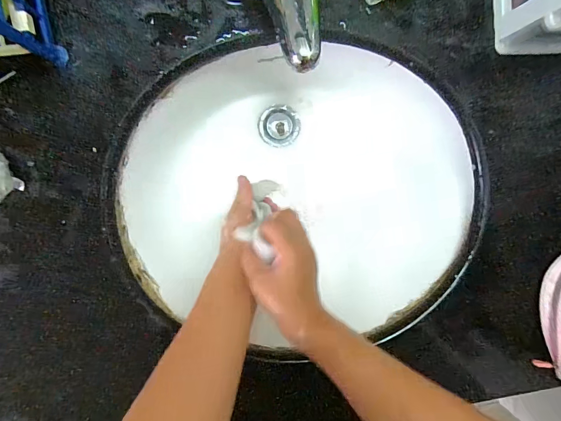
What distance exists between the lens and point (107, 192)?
373mm

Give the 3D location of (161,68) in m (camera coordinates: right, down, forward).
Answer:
(-0.123, -0.146, 0.360)

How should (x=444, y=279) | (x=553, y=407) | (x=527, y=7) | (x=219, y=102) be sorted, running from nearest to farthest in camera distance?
(x=527, y=7), (x=444, y=279), (x=219, y=102), (x=553, y=407)

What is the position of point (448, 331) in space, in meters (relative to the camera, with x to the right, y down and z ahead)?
(0.207, 0.149, 0.422)

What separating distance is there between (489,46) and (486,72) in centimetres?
2.7

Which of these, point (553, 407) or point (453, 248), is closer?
point (453, 248)

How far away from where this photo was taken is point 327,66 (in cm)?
49.9

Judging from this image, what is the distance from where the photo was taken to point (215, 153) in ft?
1.661

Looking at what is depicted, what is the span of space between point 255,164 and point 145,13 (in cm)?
23.9

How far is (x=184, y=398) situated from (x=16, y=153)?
11.48 inches

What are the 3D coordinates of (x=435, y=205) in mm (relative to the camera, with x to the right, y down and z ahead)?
(209, -6, 463)

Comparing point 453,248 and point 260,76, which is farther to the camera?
point 260,76

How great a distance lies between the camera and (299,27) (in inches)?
12.06

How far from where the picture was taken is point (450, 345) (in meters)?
0.422

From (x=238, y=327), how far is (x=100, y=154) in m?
0.229

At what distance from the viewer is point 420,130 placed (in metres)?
0.468

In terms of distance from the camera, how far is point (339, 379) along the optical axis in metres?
0.319

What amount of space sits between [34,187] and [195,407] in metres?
0.274

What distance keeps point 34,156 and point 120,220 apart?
104 mm

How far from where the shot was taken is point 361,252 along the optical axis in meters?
0.499

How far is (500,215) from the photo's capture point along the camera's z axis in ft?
1.402

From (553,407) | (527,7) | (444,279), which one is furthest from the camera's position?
(553,407)
